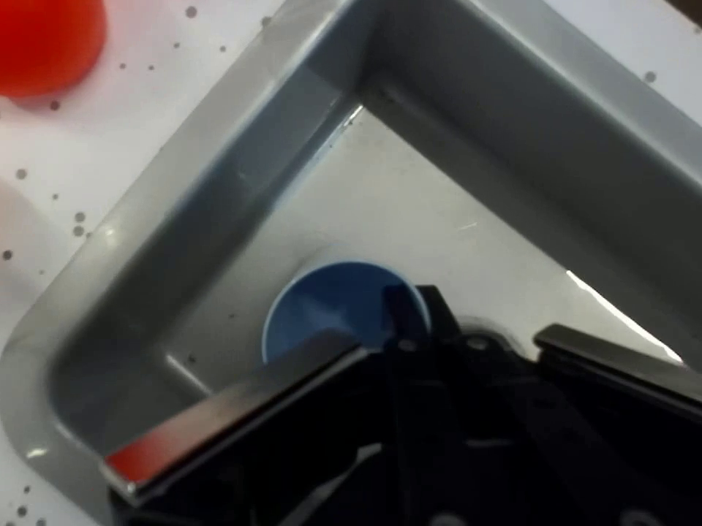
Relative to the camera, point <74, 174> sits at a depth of 14.5cm.
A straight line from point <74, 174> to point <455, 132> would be 13.5cm long.
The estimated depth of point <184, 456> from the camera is 8.8cm.
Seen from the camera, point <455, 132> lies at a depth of 20.7cm.
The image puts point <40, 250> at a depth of 14.4cm.
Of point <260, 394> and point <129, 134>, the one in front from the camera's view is point <260, 394>.
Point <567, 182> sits 19.1cm from the camera.
